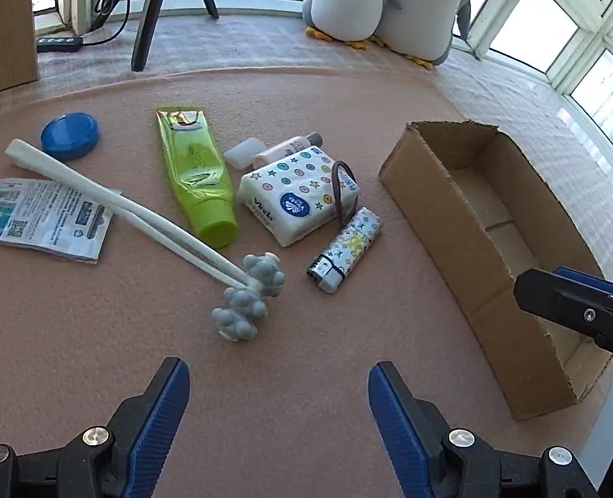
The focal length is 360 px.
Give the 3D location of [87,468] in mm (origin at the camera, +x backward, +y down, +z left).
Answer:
(-55, 46, 46)

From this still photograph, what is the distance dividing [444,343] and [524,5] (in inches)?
44.45

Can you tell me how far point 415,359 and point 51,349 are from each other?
0.761 feet

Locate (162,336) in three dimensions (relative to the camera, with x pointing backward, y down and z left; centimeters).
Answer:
(-18.8, 4.9, 8.1)

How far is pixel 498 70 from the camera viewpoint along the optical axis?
32.41 inches

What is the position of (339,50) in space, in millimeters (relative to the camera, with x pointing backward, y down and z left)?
(-485, -299, -53)

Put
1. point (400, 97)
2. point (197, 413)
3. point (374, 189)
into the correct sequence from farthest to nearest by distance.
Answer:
point (400, 97)
point (374, 189)
point (197, 413)

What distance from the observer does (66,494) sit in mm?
47

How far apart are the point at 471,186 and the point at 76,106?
1.341 feet

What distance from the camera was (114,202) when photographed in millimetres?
218

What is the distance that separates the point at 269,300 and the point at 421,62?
554 millimetres

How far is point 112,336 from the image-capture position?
17.8 centimetres

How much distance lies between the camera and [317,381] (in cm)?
20.5

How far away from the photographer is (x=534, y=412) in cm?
21.5

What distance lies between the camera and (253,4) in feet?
1.534

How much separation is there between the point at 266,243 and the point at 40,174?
0.599 ft

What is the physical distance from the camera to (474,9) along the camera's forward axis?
709mm

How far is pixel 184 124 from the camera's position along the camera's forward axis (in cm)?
27.6

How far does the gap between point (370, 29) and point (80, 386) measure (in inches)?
22.84

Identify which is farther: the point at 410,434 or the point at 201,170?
the point at 201,170

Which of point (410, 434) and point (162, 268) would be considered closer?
point (410, 434)

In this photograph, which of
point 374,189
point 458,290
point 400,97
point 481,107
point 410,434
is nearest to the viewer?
point 410,434

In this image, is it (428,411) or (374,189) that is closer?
(428,411)
